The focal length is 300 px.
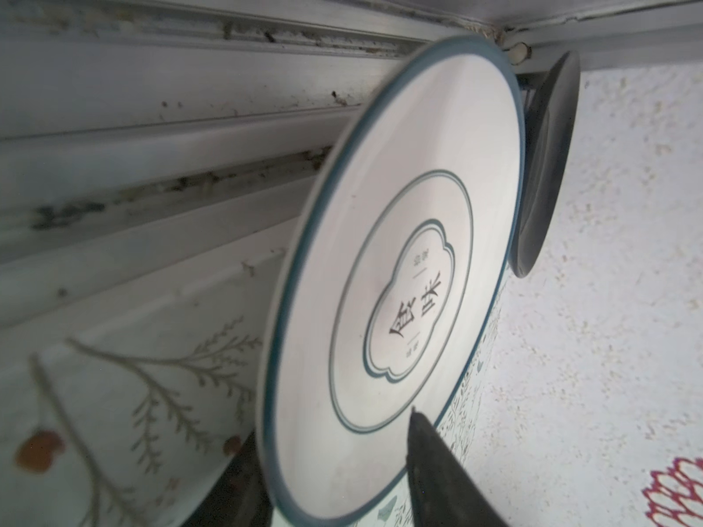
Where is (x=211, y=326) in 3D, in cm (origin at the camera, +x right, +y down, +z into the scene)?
(-3.5, 1.4, 7.1)

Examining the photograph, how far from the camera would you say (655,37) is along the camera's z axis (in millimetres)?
206

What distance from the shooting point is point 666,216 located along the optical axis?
0.820 ft

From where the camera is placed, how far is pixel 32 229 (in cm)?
5.9

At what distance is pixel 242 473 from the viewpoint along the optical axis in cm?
6.7

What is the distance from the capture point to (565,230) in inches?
11.79

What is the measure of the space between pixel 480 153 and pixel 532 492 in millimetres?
534

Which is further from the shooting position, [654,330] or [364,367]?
[654,330]

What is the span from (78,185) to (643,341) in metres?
0.417

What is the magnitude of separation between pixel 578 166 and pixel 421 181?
26.1 centimetres

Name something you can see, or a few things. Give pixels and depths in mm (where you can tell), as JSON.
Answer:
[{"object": "smaller black plate", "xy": [548, 159]}, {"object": "thin line motif", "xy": [393, 273], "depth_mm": 107}]

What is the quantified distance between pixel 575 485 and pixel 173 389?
20.85 inches

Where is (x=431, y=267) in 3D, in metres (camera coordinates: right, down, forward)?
(0.035, 0.002, 0.131)

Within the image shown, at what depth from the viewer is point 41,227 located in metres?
0.060

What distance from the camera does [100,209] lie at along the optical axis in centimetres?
6.7

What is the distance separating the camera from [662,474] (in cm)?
32.3

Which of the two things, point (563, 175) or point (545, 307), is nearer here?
point (563, 175)

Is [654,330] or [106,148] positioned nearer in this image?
[106,148]
